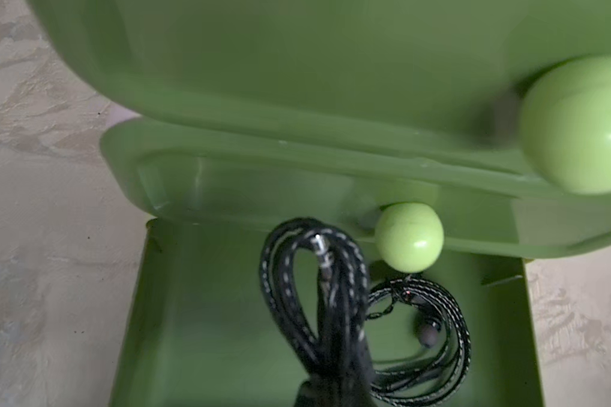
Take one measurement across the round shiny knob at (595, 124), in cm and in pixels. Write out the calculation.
Real size ≈ 2.2 cm
Edge pixels: (595, 56), (595, 193)
Size in pixels = 193 - 56 = 137 px
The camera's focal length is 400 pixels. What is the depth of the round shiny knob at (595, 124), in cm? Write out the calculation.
Depth = focal length * real size / size in pixels = 400 * 2.2 / 137 = 6.4 cm
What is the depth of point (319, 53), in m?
0.07
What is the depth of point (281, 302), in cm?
9.7
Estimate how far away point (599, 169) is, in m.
0.07
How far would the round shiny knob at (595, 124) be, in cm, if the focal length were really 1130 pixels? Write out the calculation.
Depth = focal length * real size / size in pixels = 1130 * 2.2 / 137 = 18.1 cm
